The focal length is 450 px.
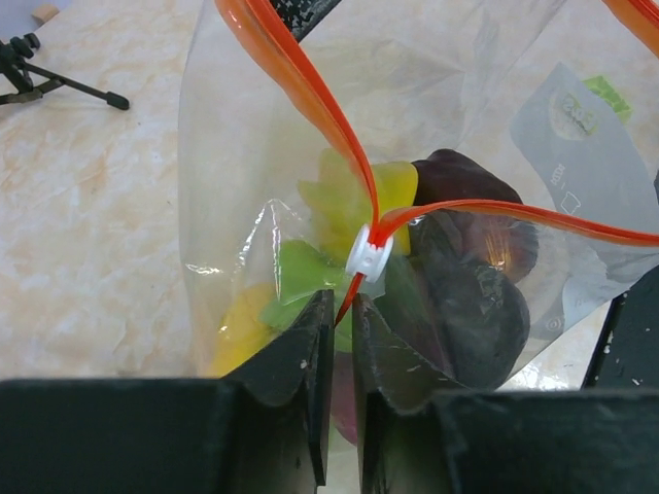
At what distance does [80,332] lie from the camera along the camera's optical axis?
0.35 m

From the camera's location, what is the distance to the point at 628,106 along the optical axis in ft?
1.30

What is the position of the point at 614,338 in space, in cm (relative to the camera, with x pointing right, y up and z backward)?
(19.8, -6.3, -30.2)

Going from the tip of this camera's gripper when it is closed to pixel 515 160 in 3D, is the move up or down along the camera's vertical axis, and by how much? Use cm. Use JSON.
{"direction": "up", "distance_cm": 9.6}

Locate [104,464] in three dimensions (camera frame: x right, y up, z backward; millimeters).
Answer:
(-16, -15, -31)

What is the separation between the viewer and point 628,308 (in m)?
0.31

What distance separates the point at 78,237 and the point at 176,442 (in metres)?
0.42

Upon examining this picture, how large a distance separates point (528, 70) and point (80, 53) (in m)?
0.51

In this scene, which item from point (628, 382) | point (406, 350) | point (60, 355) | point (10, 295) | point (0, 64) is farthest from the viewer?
point (0, 64)

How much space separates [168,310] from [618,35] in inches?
19.99

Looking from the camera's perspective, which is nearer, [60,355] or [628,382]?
[628,382]

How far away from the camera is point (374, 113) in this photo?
430mm

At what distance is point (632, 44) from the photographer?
17.09 inches

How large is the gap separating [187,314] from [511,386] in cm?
24.4

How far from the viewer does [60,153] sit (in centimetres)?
45.4

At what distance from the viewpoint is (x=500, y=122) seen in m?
0.41

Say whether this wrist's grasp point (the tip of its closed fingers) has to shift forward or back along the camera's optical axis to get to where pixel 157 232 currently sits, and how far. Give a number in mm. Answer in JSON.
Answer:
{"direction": "forward", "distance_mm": 244}

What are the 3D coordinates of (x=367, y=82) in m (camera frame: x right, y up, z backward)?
(0.038, 0.167, -0.451)

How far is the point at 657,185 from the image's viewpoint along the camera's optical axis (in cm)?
35.7

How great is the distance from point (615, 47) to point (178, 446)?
21.38 inches

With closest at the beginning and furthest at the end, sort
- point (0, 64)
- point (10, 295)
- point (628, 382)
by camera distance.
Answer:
1. point (628, 382)
2. point (10, 295)
3. point (0, 64)

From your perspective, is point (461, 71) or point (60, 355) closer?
point (60, 355)

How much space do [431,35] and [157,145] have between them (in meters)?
0.31

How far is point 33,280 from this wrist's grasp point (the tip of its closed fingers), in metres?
0.35

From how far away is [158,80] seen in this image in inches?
19.34

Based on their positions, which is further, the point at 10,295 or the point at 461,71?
the point at 461,71

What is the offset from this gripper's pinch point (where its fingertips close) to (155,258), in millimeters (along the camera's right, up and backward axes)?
(-150, 9, -230)
